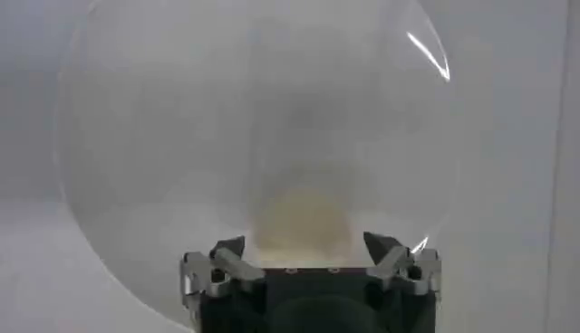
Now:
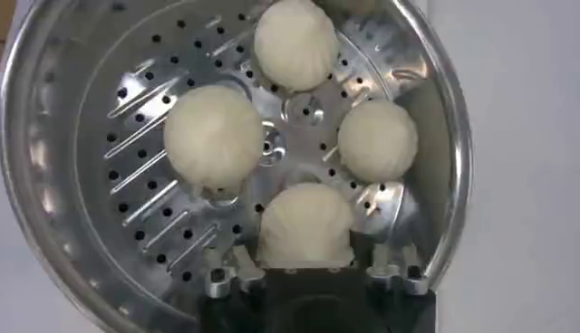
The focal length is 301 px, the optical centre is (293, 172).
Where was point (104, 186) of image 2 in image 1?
out of view
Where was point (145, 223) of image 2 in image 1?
out of view
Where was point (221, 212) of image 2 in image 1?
out of view
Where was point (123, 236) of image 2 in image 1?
out of view
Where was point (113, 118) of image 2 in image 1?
out of view
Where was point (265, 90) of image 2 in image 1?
out of view
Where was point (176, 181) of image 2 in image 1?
out of view
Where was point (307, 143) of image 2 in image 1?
out of view
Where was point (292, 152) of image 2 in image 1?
out of view
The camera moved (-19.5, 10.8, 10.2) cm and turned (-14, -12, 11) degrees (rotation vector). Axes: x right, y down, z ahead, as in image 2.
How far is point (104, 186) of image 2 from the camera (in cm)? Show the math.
Same point in image 1: out of view, so can't triangulate
Depth ≈ 16.8 cm
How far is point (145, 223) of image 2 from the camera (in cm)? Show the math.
Same point in image 1: out of view, so can't triangulate
Depth ≈ 17.1 cm
